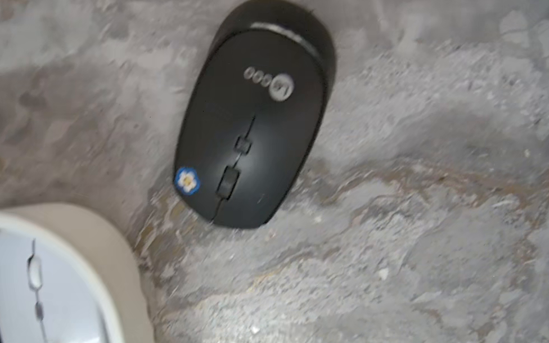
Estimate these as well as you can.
- depth from camera for the spot at column 166, row 295
1: 20.4 cm
2: 32.1 cm
- 1
- depth from camera for the spot at column 282, row 238
1: 11.0 cm
2: 20.4 cm
3: 5.9 cm
4: 3.2 cm
- 2
- depth from camera for the spot at column 315, row 40
1: 4.2 cm
2: 10.4 cm
3: 6.6 cm
4: 16.5 cm
- 4
